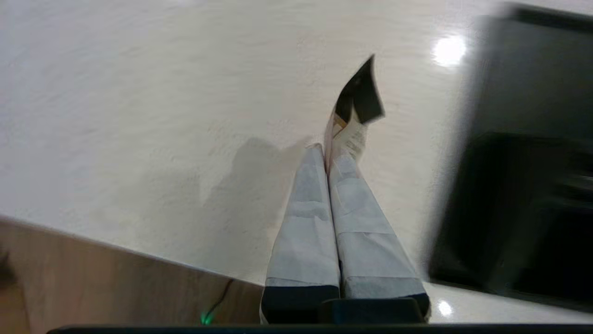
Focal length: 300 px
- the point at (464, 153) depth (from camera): 27.2 cm
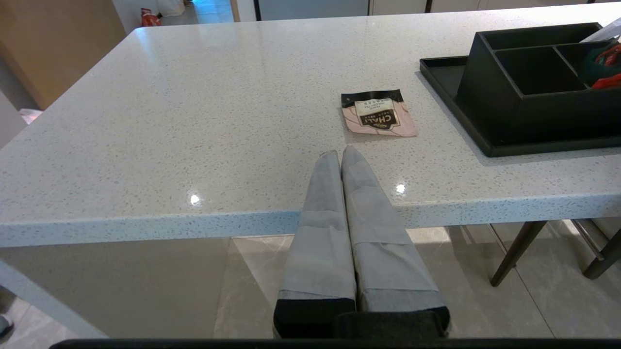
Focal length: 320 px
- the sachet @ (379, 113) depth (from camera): 42.6 cm
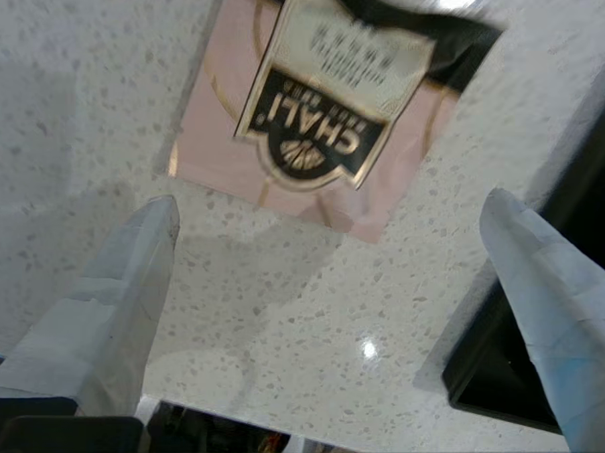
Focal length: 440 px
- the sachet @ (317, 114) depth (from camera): 16.9 cm
